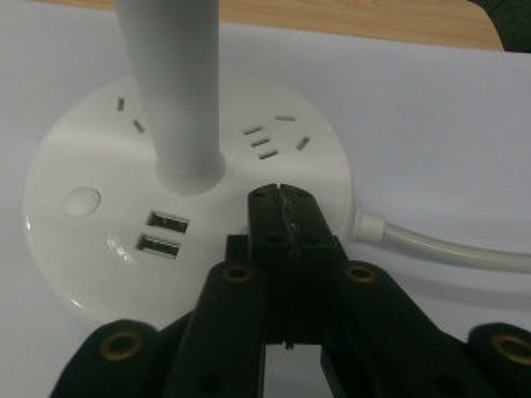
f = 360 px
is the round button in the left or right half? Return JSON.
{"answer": "left"}
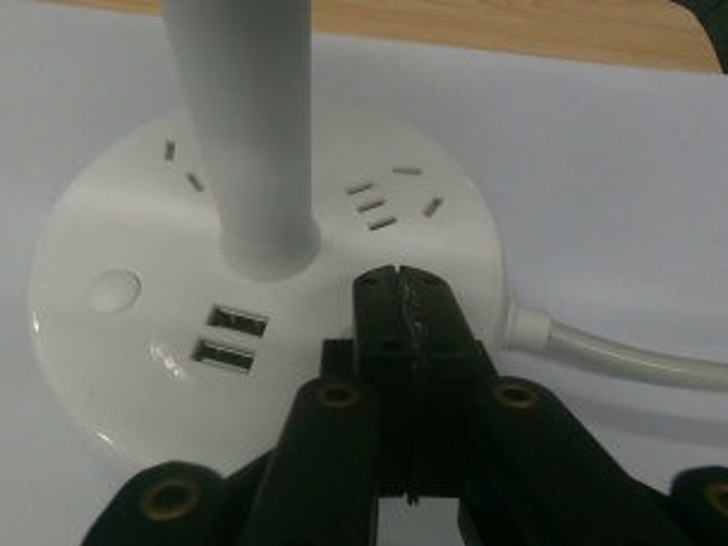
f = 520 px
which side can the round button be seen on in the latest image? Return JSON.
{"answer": "left"}
